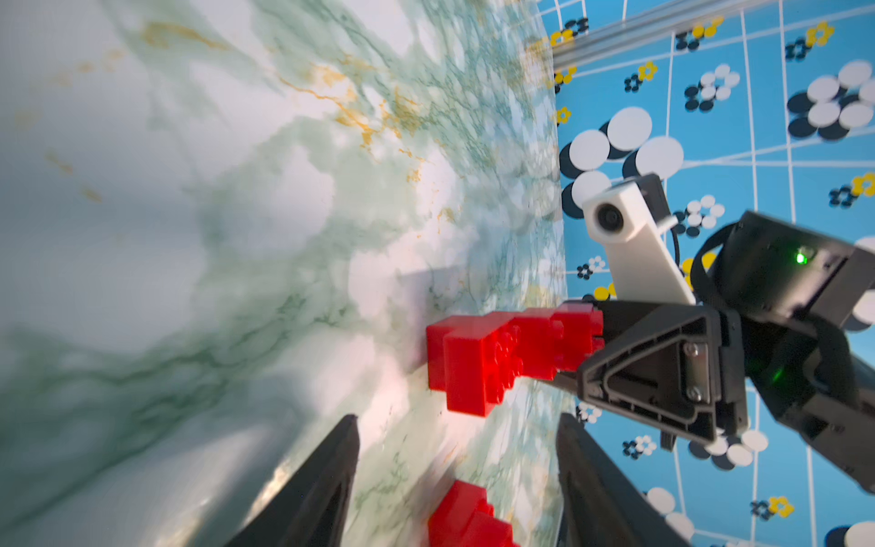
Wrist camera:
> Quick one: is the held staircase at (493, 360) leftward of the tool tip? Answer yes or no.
No.
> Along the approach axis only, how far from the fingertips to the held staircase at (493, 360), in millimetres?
40 millimetres more.
